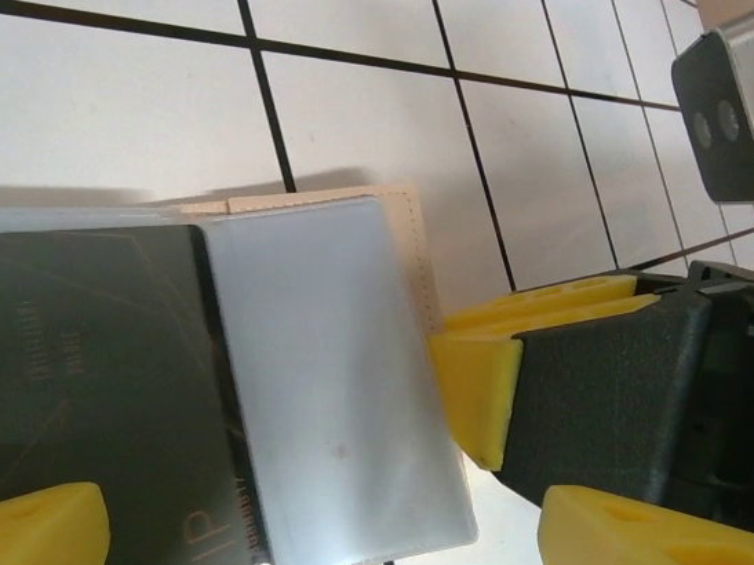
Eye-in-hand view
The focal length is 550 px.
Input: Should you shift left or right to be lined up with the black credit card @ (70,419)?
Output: Left.
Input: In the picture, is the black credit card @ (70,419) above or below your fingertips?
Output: In the picture, the black credit card @ (70,419) is above the fingertips.
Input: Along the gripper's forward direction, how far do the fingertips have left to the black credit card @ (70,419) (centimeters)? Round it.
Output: 1 centimeter.
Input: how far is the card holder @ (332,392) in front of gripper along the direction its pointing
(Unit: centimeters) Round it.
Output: 5 centimeters.
